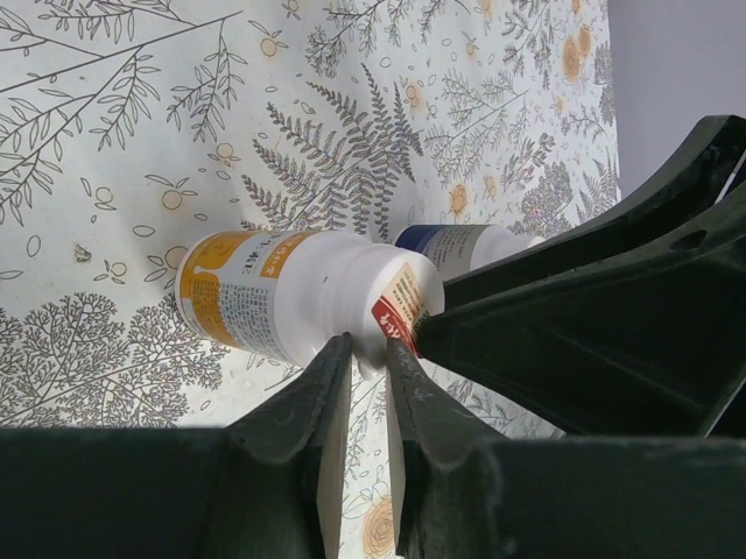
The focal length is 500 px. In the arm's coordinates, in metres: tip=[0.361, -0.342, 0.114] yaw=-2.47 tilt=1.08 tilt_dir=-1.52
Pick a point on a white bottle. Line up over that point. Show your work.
White bottle: pixel (276, 290)
Going straight down, the gripper lands at: (365, 347)
Gap right in the image ≈ -0.012 m
Gap up in the image ≈ 0.017 m
Image right, in the arm's axes = (cos(yaw), sin(yaw)) = (cos(-2.47), sin(-2.47)) = (-0.783, -0.622)
Image up, in the arm's axes = (-sin(yaw), cos(yaw)) = (0.622, -0.783)
Move = gap right * image right + gap up * image up = -0.012 * (-0.783, -0.622) + 0.017 * (0.622, -0.783) = (0.020, -0.006) m
New position = tip + move = (0.361, -0.342) + (0.020, -0.006) = (0.381, -0.348) m
Distance to move = sqrt(0.020^2 + (-0.006)^2) = 0.021 m
Lined up before moving (within 0.02 m)? 0.021 >= 0.02, so no
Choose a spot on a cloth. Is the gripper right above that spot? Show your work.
Cloth: pixel (104, 128)
Going straight down, the gripper lands at: (365, 347)
Gap right in the image ≈ -0.036 m
Gap up in the image ≈ 0.075 m
Image right, in the arm's axes = (cos(yaw), sin(yaw)) = (cos(-2.47), sin(-2.47)) = (-0.783, -0.622)
Image up, in the arm's axes = (-sin(yaw), cos(yaw)) = (0.622, -0.783)
Move = gap right * image right + gap up * image up = -0.036 * (-0.783, -0.622) + 0.075 * (0.622, -0.783) = (0.075, -0.036) m
New position = tip + move = (0.361, -0.342) + (0.075, -0.036) = (0.436, -0.378) m
Distance to move = sqrt(0.075^2 + (-0.036)^2) = 0.083 m
Lined up (within 0.02 m)? 0.083 >= 0.02, so no
